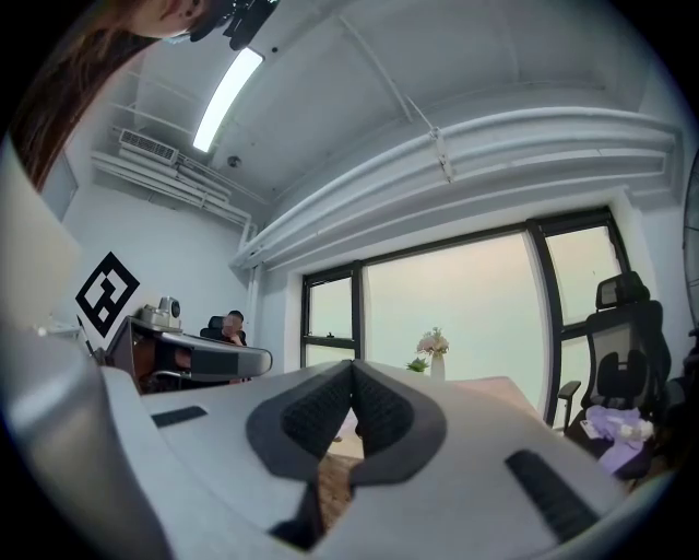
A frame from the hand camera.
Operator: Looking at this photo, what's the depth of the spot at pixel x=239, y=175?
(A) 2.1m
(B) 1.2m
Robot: A
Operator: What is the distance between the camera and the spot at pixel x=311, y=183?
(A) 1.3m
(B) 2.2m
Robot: B
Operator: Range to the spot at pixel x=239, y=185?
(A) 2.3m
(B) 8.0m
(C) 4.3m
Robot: A
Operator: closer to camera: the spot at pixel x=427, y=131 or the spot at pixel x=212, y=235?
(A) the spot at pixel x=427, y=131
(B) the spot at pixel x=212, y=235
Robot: A
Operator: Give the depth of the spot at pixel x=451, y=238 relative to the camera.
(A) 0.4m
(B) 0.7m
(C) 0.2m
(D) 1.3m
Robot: D
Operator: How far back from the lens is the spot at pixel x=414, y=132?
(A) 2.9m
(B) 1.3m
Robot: B
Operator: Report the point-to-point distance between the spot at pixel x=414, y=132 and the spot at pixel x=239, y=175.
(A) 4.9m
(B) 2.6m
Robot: B
